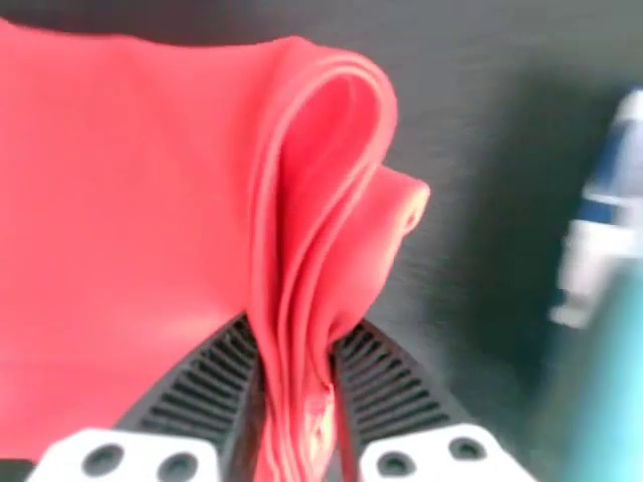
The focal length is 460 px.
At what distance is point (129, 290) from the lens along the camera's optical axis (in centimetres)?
17.4

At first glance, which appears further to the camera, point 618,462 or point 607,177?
point 607,177

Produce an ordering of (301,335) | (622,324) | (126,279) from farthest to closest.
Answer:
1. (126,279)
2. (622,324)
3. (301,335)

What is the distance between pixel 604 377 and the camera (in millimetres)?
136

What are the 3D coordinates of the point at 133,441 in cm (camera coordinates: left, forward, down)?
(3.0, 7.5, 3.4)

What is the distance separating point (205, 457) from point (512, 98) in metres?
0.166

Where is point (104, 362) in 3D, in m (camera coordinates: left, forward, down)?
(0.081, 0.176, 0.049)

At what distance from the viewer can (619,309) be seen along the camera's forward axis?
140 mm

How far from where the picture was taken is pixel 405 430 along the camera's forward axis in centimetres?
8.2

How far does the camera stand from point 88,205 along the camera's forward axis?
0.557ft

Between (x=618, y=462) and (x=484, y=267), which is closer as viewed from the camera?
(x=618, y=462)

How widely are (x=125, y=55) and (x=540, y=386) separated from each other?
0.206m

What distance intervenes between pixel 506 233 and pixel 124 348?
0.156 metres

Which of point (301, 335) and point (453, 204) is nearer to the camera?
point (301, 335)

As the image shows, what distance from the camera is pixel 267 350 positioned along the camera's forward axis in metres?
0.110

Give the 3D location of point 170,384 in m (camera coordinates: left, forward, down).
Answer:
(0.029, 0.091, 0.030)

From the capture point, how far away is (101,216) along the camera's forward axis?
0.559 feet

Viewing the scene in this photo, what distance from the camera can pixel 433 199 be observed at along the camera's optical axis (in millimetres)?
182

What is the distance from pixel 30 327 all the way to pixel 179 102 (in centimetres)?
10.2

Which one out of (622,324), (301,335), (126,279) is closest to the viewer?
(301,335)

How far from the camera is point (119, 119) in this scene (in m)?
0.165
